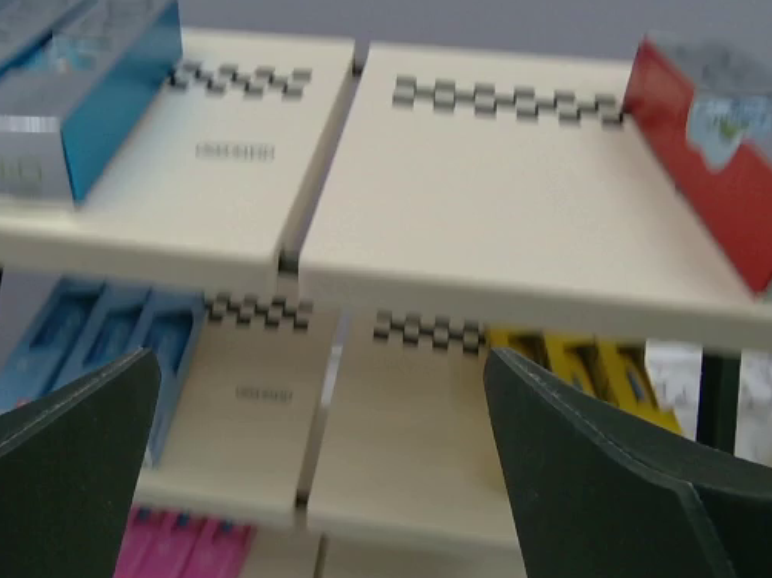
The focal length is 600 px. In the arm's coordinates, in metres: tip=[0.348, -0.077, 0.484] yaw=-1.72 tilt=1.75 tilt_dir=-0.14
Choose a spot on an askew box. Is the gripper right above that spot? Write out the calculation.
Askew box: at (734, 132)
Spot straight below the gripper: (315, 455)
Gap right in the picture ≈ 0.169 m
Gap up in the picture ≈ 0.128 m
Picture right, in the arm's axes = (cos(yaw), sin(yaw)) = (cos(-1.72), sin(-1.72)) = (-0.149, -0.989)
Picture up, in the arm's axes = (-sin(yaw), cos(yaw)) = (0.989, -0.149)
Move = gap right * picture right + gap up * picture up = 0.169 * (-0.149, -0.989) + 0.128 * (0.989, -0.149) = (0.101, -0.186) m
New position = tip + move = (0.348, -0.077) + (0.101, -0.186) = (0.449, -0.263) m
Distance to move = sqrt(0.101^2 + (-0.186)^2) = 0.212 m
Lined up (within 0.02 m)? 0.212 >= 0.02, so no
